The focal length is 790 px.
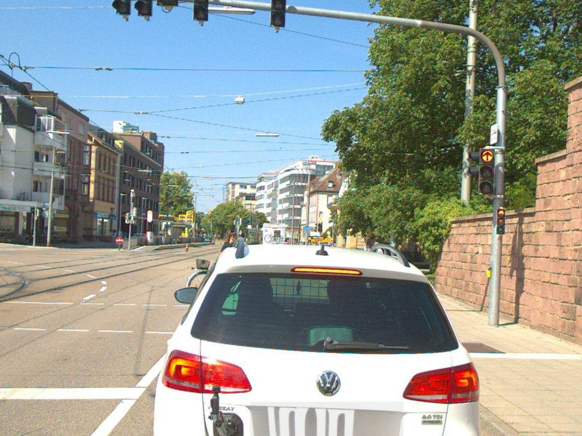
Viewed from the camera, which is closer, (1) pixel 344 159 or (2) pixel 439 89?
(2) pixel 439 89

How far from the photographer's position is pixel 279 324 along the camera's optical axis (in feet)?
11.7

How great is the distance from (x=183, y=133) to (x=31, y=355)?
49.2m

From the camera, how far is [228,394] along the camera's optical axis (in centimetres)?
356

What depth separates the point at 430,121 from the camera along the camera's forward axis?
2558cm

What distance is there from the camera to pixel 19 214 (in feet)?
236

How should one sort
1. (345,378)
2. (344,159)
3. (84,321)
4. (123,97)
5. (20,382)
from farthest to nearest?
(123,97)
(344,159)
(84,321)
(20,382)
(345,378)

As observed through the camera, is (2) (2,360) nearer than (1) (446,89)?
Yes

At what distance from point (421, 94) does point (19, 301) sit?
1381 centimetres

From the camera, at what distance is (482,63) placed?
29.2 meters

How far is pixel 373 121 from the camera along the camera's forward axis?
2541 cm

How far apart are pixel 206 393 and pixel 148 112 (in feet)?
80.5

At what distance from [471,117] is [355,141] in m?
5.30

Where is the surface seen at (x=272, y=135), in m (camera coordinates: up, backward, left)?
(5.78, -58.06, 1.33)

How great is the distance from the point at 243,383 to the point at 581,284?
31.6ft

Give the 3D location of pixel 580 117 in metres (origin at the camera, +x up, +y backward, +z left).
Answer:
(1.50, -12.38, -4.55)

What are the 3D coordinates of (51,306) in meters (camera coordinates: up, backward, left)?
(-1.71, -15.83, 4.83)

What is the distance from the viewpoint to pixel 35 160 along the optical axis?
75734 mm

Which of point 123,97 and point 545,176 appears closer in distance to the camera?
point 545,176

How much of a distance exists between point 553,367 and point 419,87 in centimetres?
1656

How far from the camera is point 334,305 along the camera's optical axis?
381cm

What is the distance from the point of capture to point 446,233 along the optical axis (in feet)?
70.7

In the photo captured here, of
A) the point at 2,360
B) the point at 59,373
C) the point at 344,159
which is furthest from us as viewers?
the point at 344,159
